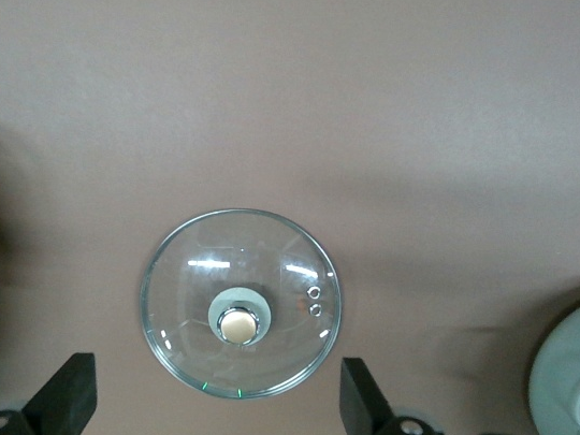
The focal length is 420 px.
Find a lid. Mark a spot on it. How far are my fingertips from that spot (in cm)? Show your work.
Where the fingertips would meet: at (218, 380), depth ≈ 16.4 cm
Lid: at (243, 301), depth ≈ 46.2 cm
Forward = object depth - fingertip depth = 46.2 - 16.4 = 29.8 cm
Right of the fingertips ≈ 0.8 cm
Down from the fingertips ≈ 2.5 cm
Distance = √(forward² + right² + down²) = √(29.8² + 0.8² + 2.5²) = 29.9 cm
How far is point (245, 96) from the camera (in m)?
0.458
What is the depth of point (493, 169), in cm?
46.3
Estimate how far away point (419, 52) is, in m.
0.444
